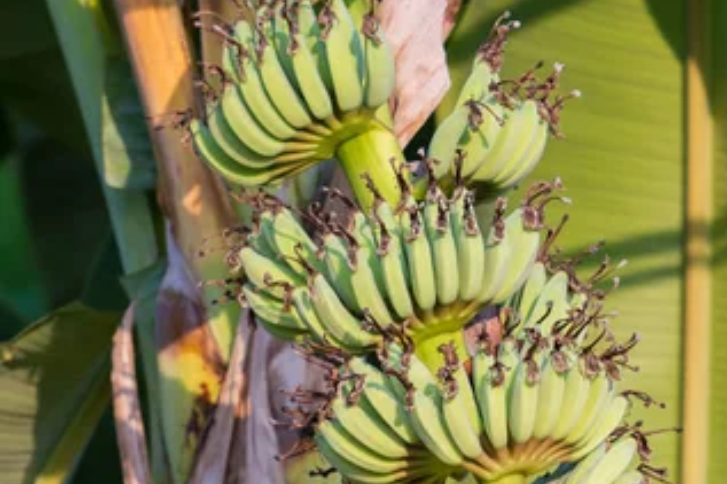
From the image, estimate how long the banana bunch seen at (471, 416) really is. I'd say 0.26 m.
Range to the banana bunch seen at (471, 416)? It's roughly 1.91 m from the lens.
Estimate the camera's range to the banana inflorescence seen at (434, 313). Somewhere near 1.99 m.
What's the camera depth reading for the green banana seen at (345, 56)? About 2.07 m.
